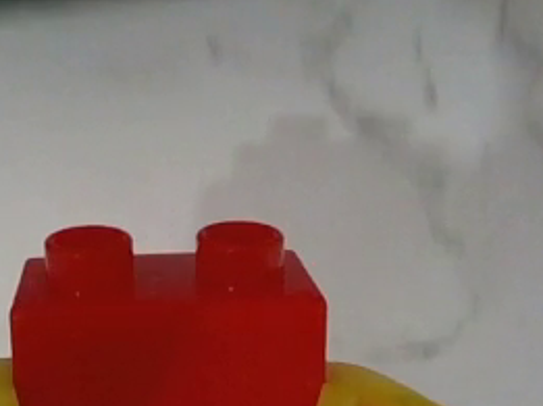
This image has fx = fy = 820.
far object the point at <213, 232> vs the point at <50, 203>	point at <50, 203>
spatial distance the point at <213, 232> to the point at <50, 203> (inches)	2.7
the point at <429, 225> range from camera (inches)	6.5
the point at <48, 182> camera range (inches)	5.9
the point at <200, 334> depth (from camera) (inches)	3.3
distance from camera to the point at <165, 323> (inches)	3.3
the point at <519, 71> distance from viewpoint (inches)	6.4
